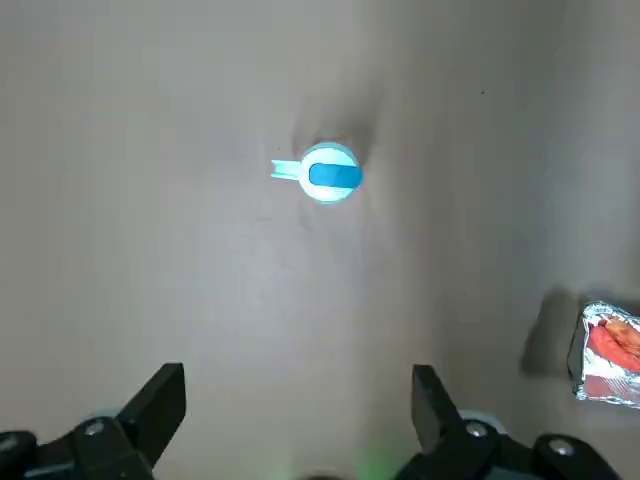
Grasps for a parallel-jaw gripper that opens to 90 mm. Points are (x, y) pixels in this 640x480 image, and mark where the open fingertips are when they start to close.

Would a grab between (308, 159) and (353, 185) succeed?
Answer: No

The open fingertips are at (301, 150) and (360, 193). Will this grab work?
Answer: Yes

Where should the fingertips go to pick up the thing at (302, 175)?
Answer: [[296, 153], [365, 191]]

